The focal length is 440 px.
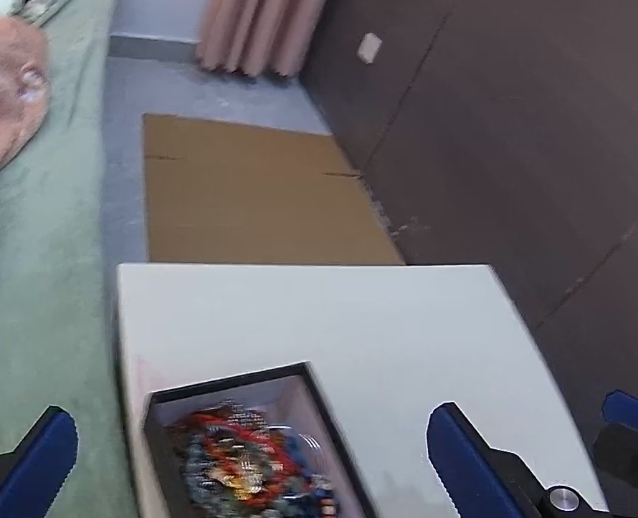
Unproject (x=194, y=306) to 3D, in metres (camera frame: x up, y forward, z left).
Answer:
(-0.037, 0.339, 0.098)

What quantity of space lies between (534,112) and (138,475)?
96.3cm

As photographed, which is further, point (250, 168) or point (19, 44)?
point (250, 168)

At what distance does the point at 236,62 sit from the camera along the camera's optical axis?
155.4 cm

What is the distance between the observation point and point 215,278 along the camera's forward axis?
0.366m

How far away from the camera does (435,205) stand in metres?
1.131

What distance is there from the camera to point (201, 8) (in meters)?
1.476

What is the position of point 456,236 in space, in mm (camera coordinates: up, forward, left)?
(58, 1065, -344)

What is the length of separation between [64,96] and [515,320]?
2.071 feet

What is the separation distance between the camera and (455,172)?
1067 millimetres

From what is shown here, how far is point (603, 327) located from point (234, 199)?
0.927 meters

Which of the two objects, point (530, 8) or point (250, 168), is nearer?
point (530, 8)

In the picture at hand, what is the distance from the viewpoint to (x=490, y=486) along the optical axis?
0.078 meters

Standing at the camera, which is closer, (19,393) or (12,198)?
(19,393)

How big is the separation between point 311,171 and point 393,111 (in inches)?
12.66

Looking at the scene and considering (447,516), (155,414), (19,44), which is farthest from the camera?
(19,44)

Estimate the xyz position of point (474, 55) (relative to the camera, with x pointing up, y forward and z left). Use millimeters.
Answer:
(512, 987, -408)

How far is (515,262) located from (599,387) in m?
0.328

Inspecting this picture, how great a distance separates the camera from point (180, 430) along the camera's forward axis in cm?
24.7

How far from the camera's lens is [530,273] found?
0.867m

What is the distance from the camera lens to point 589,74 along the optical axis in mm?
712

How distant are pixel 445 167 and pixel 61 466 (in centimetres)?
112.6

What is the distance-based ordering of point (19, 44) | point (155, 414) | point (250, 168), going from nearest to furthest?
point (155, 414)
point (19, 44)
point (250, 168)
